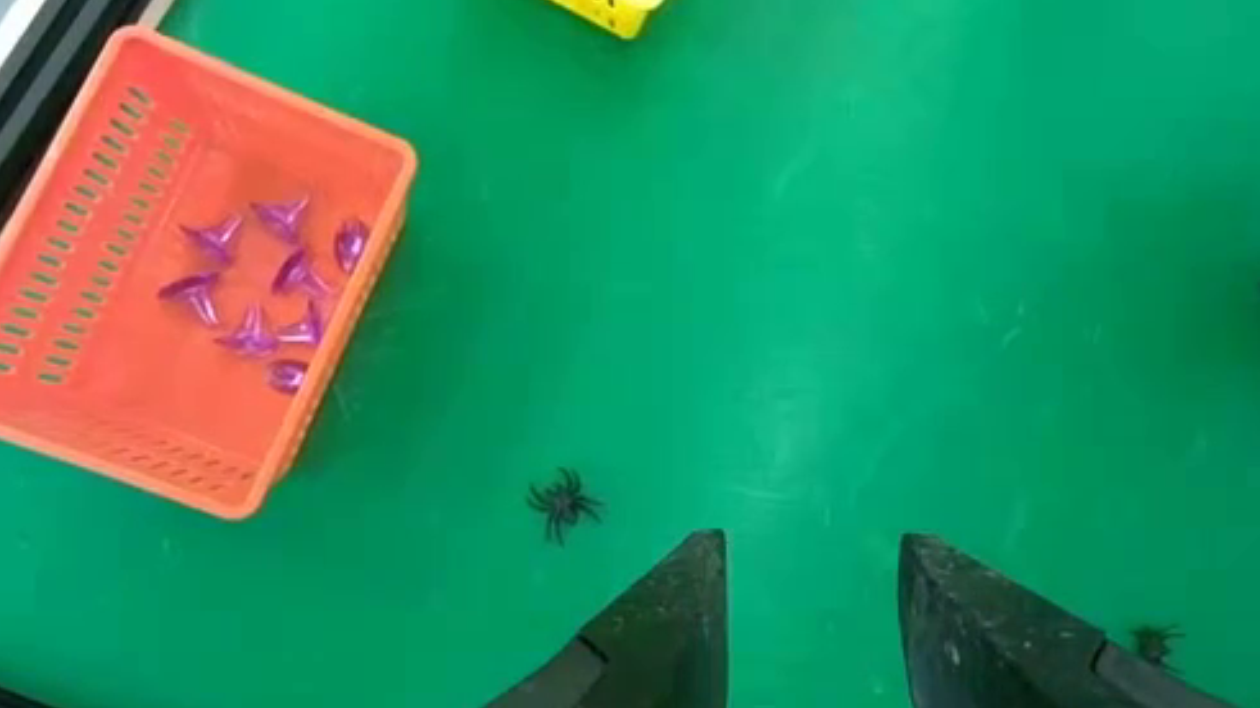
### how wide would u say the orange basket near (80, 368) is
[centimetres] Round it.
~12 centimetres

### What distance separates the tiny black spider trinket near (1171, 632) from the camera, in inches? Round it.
~17 inches

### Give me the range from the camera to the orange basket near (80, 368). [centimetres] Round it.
~33 centimetres

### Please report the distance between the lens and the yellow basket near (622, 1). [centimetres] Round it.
~35 centimetres

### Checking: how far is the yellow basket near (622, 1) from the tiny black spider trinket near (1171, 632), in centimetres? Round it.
~40 centimetres

